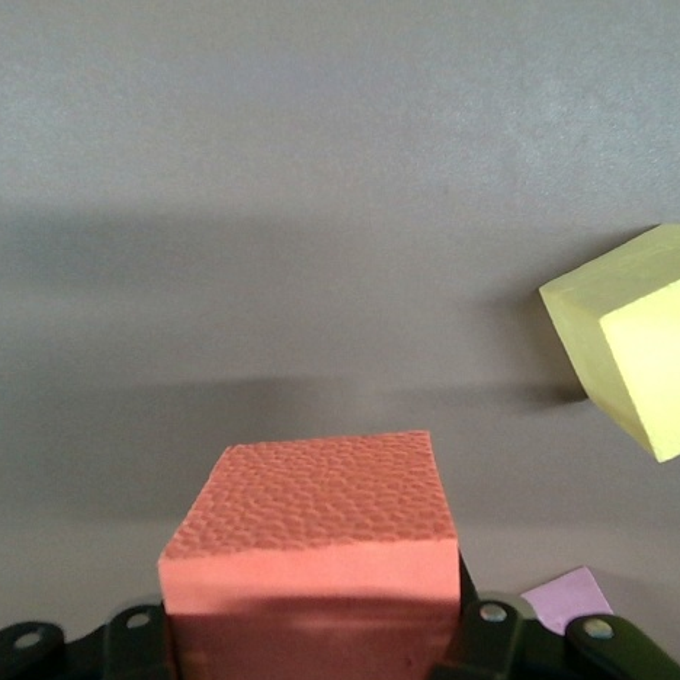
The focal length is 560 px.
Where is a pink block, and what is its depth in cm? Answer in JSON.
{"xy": [308, 570], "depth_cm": 10.9}
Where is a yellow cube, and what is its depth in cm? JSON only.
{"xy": [679, 327], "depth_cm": 18.2}
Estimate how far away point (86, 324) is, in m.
0.239
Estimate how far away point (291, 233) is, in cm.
23.1
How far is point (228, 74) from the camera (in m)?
0.214
